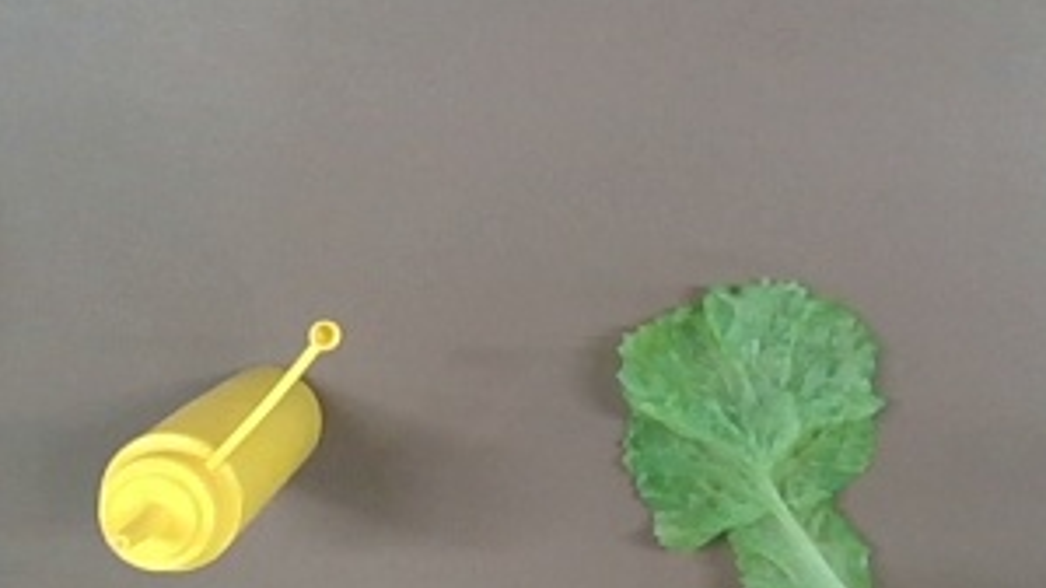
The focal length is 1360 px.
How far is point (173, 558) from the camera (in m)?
0.439
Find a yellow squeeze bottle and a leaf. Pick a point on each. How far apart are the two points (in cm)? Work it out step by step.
Yellow squeeze bottle: at (183, 484), depth: about 43.7 cm
Leaf: at (753, 397), depth: about 57.1 cm
Difference in the image plane: about 19.8 cm
Depth difference = 57.1 - 43.7 = 13.4 cm
Distance = sqrt(difference in the image plane^2 + depth difference^2) = sqrt(19.8^2 + 13.4^2) = 23.9 cm
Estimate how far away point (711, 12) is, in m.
0.571
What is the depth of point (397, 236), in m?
0.580
